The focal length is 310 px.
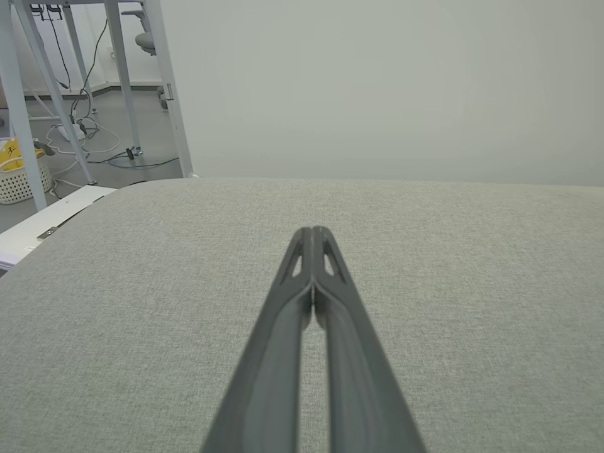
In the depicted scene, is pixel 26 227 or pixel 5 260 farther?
pixel 26 227

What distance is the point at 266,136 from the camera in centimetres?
69.1

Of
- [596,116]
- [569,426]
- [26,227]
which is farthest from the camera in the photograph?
[26,227]

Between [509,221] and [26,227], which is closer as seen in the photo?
[509,221]

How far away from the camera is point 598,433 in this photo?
183 millimetres

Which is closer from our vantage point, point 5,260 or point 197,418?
point 197,418

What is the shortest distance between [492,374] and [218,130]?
66.6 centimetres

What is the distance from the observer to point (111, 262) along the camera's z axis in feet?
1.04

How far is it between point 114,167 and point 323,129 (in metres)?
1.24

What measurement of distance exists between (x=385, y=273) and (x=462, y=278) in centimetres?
7.0

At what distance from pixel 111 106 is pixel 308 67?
244.1 centimetres

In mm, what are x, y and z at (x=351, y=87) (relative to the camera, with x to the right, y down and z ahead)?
(100, -282, 607)

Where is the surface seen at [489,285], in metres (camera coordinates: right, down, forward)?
(0.169, 0.053, 0.275)

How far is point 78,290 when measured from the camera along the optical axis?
285 mm

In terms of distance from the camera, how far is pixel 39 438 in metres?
0.19

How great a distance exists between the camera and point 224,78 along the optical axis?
2.049 ft

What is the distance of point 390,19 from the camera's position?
0.53 meters

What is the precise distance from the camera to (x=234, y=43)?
58.3 cm

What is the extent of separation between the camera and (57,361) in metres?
0.23

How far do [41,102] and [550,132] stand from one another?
10.011 feet

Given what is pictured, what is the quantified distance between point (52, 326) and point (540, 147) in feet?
2.80

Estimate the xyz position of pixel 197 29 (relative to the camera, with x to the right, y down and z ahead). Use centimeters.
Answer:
(-20.4, -38.4, 57.4)

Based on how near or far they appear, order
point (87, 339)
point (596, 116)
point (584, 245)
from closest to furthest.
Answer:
point (87, 339) → point (584, 245) → point (596, 116)
